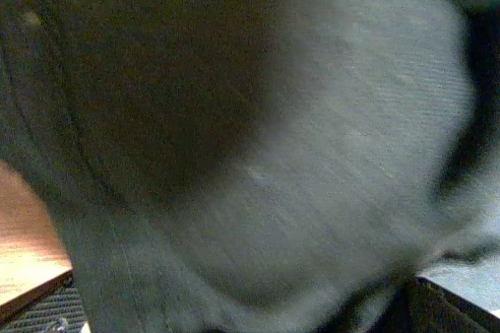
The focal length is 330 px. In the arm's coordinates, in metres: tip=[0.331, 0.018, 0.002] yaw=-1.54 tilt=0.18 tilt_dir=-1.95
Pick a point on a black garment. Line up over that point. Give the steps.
Black garment: at (265, 230)
Going straight down, the gripper lands at: (241, 271)
Error right in the picture ~ 0.007 m
Error up in the picture ~ 0.014 m
Picture right, in the arm's axes = (cos(yaw), sin(yaw)) = (cos(-1.54), sin(-1.54)) = (0.031, -1.000)
Picture up, in the arm's axes = (-sin(yaw), cos(yaw)) = (1.000, 0.031)
Move = error right * picture right + error up * picture up = 0.007 * (0.031, -1.000) + 0.014 * (1.000, 0.031) = (0.014, -0.007) m
Target = tip + move = (0.331, 0.018) + (0.014, -0.007) = (0.345, 0.011) m
Length of the move = sqrt(0.014**2 + (-0.007)**2) = 0.016 m
Already lined up (within 0.02 m)? 0.016 < 0.02, so yes
